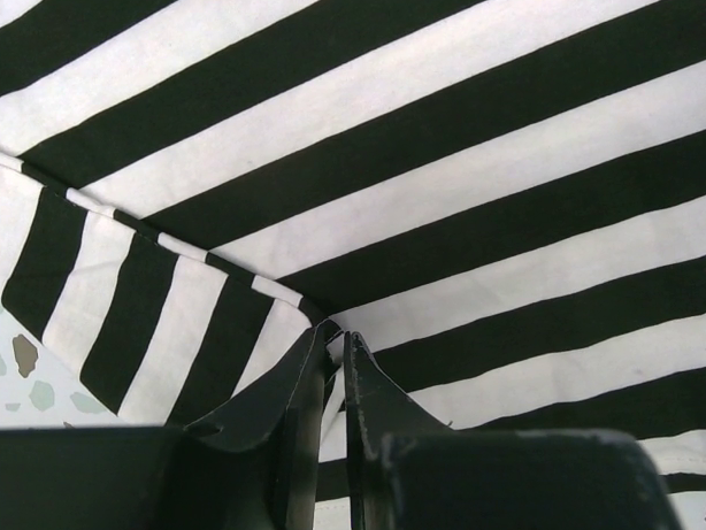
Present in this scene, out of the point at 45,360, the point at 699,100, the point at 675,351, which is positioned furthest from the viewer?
the point at 45,360

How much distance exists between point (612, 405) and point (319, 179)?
0.428 feet

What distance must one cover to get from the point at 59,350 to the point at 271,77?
14.0 centimetres

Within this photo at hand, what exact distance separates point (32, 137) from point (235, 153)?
7.9cm

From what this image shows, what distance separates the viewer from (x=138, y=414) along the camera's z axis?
0.190 meters

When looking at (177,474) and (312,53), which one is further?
(312,53)

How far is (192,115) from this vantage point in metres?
0.153

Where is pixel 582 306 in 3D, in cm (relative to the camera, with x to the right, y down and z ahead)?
(7.8, 1.4, 15.0)

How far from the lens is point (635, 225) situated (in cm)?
14.1

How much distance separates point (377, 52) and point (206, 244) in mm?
89

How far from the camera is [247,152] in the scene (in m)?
0.153

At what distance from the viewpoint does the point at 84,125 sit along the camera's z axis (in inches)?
6.29

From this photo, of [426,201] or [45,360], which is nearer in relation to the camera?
[426,201]

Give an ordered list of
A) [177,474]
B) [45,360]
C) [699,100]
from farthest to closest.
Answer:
[45,360] > [699,100] > [177,474]

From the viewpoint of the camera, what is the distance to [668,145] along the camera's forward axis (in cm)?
13.3

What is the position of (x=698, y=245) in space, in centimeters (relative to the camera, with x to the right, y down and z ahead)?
(10.9, -0.6, 13.9)

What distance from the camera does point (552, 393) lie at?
6.32 inches

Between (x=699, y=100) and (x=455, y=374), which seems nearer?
(x=699, y=100)

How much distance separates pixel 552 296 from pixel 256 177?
4.29 inches

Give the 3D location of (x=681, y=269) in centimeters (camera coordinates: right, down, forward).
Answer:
(10.6, 0.1, 14.2)

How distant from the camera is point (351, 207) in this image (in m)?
0.153

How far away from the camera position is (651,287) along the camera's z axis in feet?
0.475

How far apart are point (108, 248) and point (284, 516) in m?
0.135
